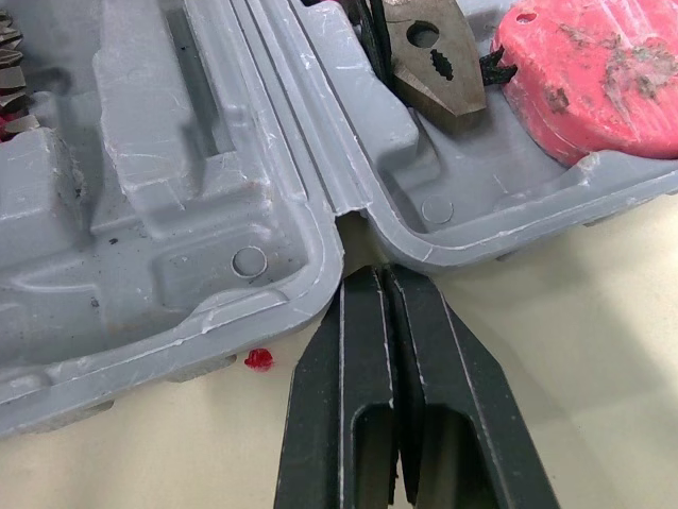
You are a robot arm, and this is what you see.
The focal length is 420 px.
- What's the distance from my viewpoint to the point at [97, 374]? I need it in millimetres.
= 71
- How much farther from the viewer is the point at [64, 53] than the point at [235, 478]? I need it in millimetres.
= 30
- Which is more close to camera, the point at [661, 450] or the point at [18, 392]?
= point at [18, 392]
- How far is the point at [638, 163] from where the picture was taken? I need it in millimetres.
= 86
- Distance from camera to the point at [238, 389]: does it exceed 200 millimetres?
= no
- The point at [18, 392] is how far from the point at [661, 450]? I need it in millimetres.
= 125
